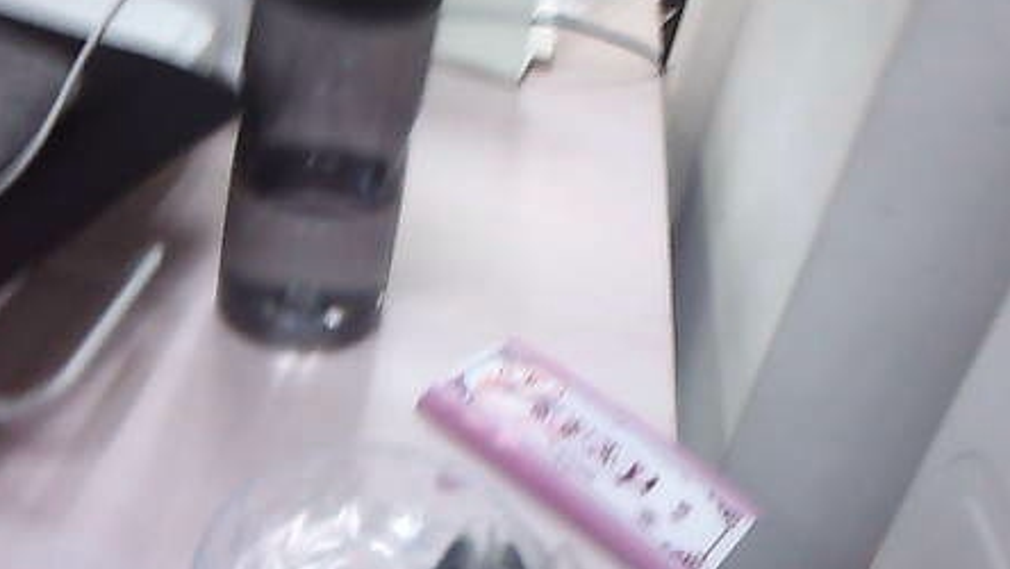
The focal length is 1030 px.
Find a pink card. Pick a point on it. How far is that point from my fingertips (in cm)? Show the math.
Where the fingertips would meet: pixel (475, 567), depth ~ 9.5 cm
Pink card: pixel (635, 490), depth ~ 38.4 cm
Forward = object depth - fingertip depth = 38.4 - 9.5 = 28.9 cm
Right of the fingertips ~ 3.1 cm
Down from the fingertips ~ 8.7 cm
Straight-line distance = sqrt(forward**2 + right**2 + down**2) = sqrt(28.9**2 + 3.1**2 + 8.7**2) = 30.3 cm
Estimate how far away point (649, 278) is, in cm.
51.6
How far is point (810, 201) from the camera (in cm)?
45.6
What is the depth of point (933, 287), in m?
0.447
